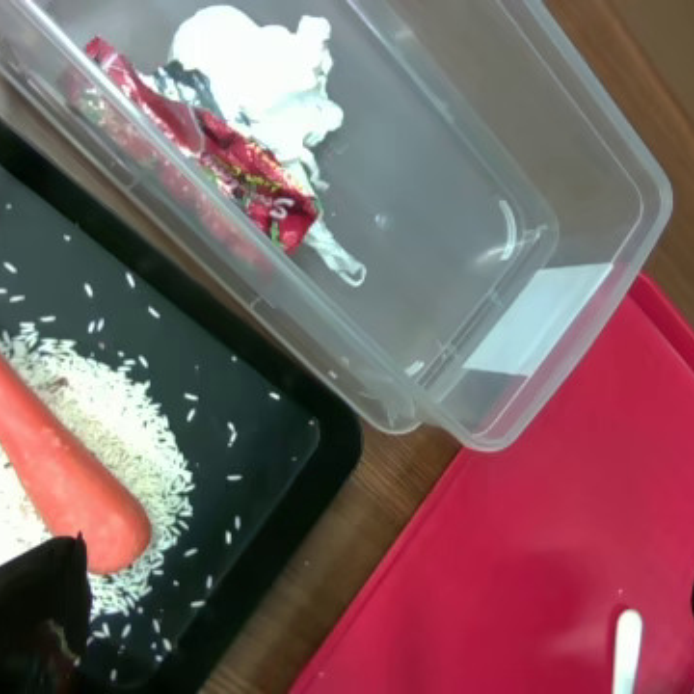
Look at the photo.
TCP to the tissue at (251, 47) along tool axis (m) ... 0.277
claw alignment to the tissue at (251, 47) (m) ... left 0.073 / up 0.071
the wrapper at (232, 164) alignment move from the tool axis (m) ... left 0.079 / up 0.020
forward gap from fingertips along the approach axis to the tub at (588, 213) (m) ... 0.300
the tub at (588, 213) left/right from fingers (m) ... right 0.114
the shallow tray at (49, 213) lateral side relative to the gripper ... left
